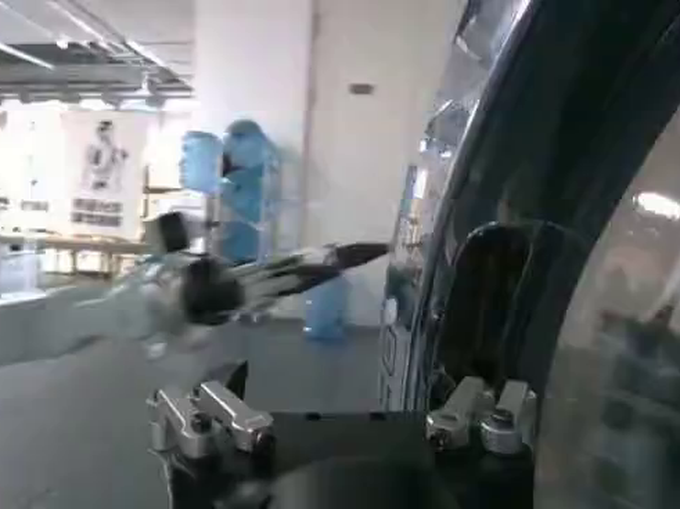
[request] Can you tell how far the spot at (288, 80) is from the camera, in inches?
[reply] The distance between the lens and the spot at (288, 80) is 130.0 in.
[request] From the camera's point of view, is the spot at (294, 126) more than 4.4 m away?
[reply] No.
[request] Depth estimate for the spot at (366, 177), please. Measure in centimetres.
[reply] The distance between the lens and the spot at (366, 177) is 333.8 cm.
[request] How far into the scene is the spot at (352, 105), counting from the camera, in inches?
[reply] In this image, the depth of the spot at (352, 105) is roughly 129.2 in.
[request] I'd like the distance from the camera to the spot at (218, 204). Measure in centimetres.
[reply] The range from the camera to the spot at (218, 204) is 310.3 cm.
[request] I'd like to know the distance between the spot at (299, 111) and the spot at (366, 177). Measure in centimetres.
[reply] In the real scene, the spot at (299, 111) and the spot at (366, 177) are separated by 67.9 cm, point to point.
